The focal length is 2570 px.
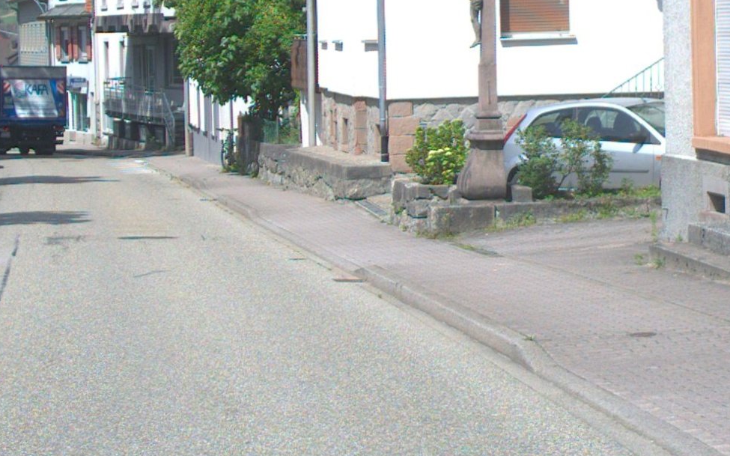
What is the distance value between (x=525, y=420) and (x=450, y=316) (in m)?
7.16

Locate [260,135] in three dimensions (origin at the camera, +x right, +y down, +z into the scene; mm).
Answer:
(-2739, -2428, 67608)

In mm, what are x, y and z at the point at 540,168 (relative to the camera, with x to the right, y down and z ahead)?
(2179, -732, 31998)

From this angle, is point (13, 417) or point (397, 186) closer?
point (13, 417)

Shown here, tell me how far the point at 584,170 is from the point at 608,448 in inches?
785

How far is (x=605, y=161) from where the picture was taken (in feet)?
105

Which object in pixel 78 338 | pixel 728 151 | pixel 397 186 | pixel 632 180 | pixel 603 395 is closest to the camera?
pixel 603 395

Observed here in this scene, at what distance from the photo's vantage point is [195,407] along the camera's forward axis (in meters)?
13.8

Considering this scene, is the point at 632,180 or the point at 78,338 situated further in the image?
the point at 632,180

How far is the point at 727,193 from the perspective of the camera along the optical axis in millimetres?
25344

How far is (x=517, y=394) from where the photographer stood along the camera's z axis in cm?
1440

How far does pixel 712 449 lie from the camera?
11644 millimetres

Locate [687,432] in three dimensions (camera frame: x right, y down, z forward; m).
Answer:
(1.54, 0.97, 12.30)

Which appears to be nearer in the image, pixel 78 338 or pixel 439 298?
pixel 78 338

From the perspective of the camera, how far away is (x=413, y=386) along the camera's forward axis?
14930mm

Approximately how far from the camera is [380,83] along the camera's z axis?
43.5 metres

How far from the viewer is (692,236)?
1048 inches

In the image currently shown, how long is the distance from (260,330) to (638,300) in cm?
284

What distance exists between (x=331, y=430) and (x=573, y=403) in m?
1.79

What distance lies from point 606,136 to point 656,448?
20030 millimetres

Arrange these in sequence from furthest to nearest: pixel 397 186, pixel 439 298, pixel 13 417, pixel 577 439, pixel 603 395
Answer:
pixel 397 186, pixel 439 298, pixel 603 395, pixel 13 417, pixel 577 439

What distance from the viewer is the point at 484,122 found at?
3368 cm

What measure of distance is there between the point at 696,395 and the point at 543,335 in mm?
3252
